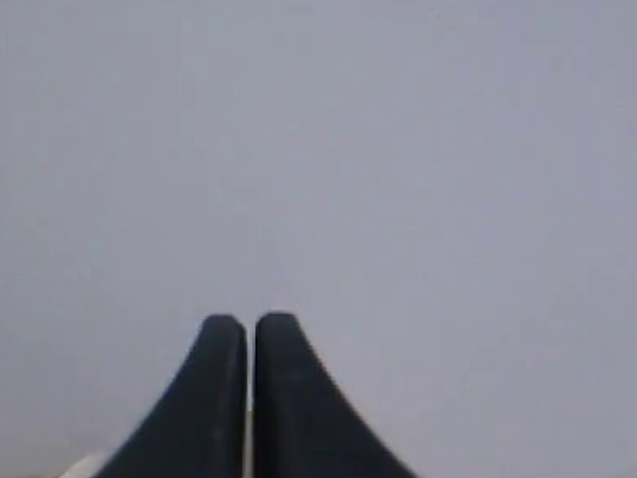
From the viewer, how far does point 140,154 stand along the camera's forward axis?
0.653 metres

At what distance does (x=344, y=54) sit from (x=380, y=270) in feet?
0.597

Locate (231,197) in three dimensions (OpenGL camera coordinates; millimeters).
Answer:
(-72, 34, -666)

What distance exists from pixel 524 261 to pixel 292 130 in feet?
0.727

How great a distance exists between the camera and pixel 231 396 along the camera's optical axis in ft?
0.305

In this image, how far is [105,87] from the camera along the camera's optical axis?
641mm

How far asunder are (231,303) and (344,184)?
137 millimetres

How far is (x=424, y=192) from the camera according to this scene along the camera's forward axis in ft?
2.224

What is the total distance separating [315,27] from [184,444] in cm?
59.5

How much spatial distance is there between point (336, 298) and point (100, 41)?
288mm

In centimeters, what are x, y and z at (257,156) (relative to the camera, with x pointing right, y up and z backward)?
(-5.0, 6.8, -66.2)

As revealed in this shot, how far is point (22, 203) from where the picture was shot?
2.140 feet

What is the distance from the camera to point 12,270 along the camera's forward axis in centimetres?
66.1

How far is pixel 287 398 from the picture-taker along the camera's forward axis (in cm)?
9.3

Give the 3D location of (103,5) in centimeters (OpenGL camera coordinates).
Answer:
(-17.3, 18.8, -62.9)

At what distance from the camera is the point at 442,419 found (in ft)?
2.320

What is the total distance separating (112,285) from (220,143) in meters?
0.149

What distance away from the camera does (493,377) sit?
705mm
